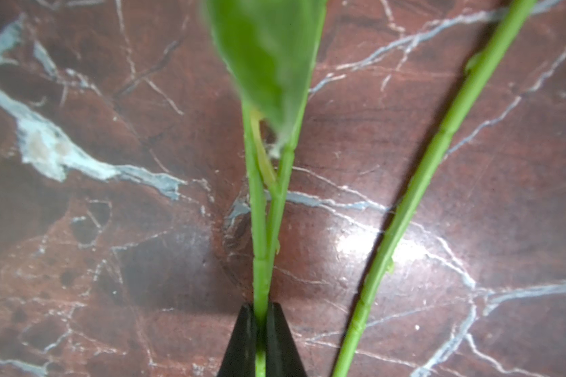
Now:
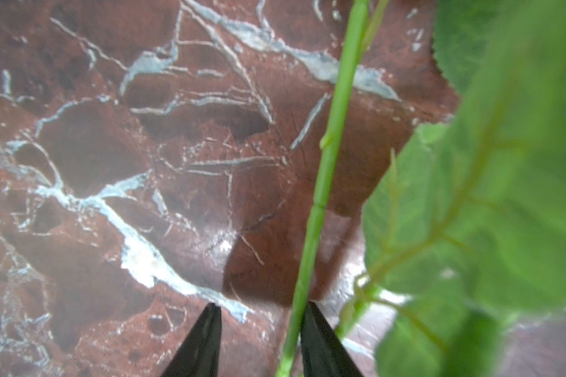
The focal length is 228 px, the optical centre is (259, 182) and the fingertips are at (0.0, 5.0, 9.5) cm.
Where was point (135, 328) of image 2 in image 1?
[59, 240]
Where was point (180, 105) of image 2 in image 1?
out of view
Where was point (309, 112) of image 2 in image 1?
out of view
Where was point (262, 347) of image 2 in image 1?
[205, 227]
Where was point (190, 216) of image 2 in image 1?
[85, 69]
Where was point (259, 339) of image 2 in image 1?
[200, 217]
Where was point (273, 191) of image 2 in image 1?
[172, 7]
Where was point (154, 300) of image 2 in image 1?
[70, 197]
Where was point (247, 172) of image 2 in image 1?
out of view
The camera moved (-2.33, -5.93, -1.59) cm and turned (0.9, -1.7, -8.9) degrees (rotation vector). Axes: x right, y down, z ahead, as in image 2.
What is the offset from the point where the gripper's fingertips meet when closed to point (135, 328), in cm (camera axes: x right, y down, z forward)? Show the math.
Match in image 1: (59, 240)
Lens distortion: small
With the camera's turn undone = (59, 240) rotated by (-0.9, 1.7, 8.9) degrees = (63, 212)
Shift in y = 212 - 328 = -116 px
Pixels from centre = 212 - 182 = 30 px
Depth = (focal length * move down - pixels from centre * move ahead) / shift = (228 * (-5.93) - 30 * (-1.59)) / (-116) = (-1352.04 - (-47.7)) / (-116) = -1304.34 / (-116) = 11.2 cm
Right of the camera ≈ -6.1 cm
Down from the camera ≈ 6.7 cm
From the fingertips = (right, down, depth) - fingertips = (-6.1, 6.7, 11.2) - (0.0, 5.0, 9.5) = (-6.1, 1.7, 1.7) cm
Is that point where the fingertips would close? no
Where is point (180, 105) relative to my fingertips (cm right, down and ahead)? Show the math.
Match in image 1: out of view, so can't triangulate
Depth by eye ≈ 8.9 cm
Right of the camera ≈ -3.1 cm
Down from the camera ≈ -2.8 cm
From the fingertips = (right, down, depth) - fingertips = (-3.1, -2.8, 8.9) - (0.0, 5.0, 9.5) = (-3.1, -7.8, -0.6) cm
Is that point where the fingertips would close? no
